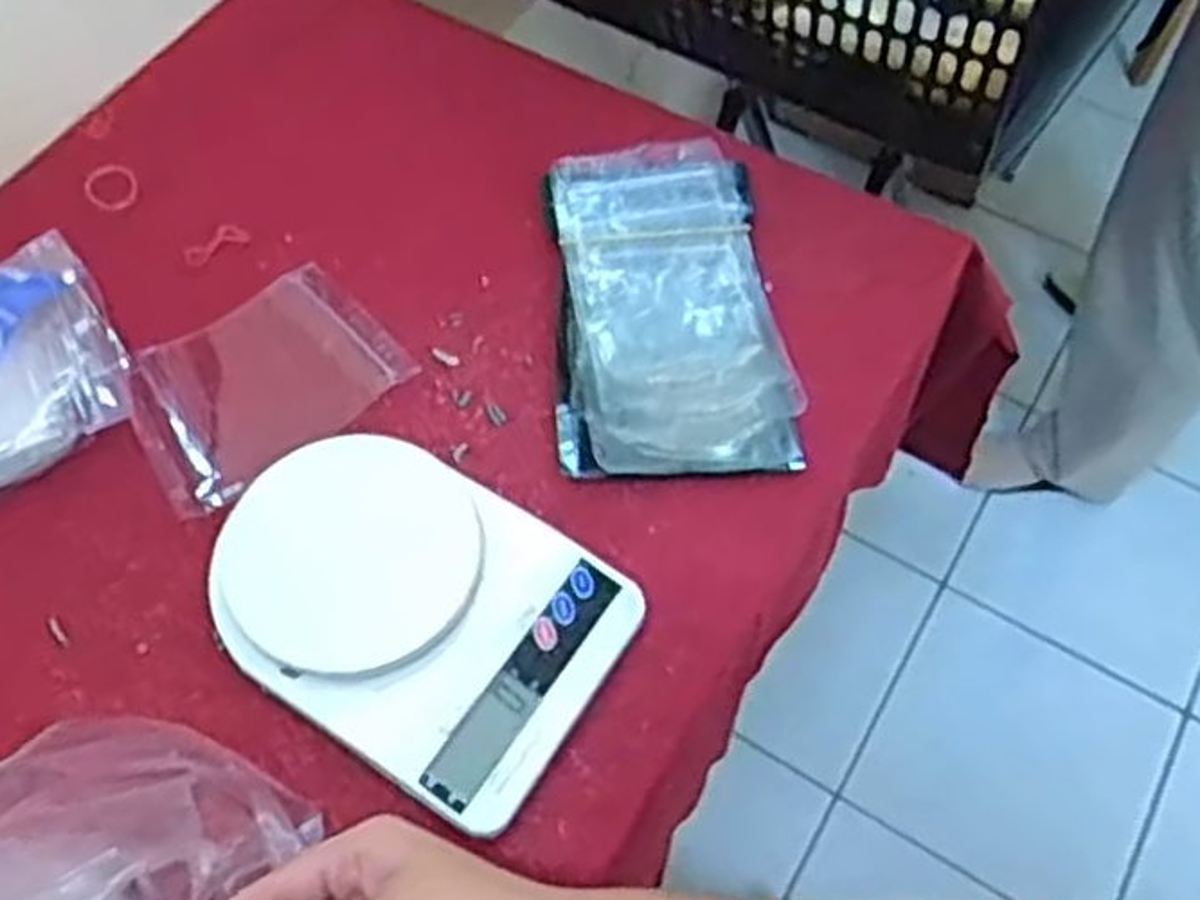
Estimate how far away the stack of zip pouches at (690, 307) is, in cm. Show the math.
Opposite edges: (680, 141), (680, 476)
Real size ~ 17.8 cm
Size in pixels = 476 - 141 = 335 px
Focal length ~ 1200 px
Distance = focal length * real size / size in pixels = 1200 * 17.8 / 335 = 63.8 cm
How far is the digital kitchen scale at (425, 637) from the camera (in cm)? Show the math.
Opposite edges: (238, 497), (579, 724)
Real size ~ 18.1 cm
Size in pixels = sqrt((579 - 238)**2 + (724 - 497)**2) = 410 px
Distance = focal length * real size / size in pixels = 1200 * 18.1 / 410 = 53.0 cm
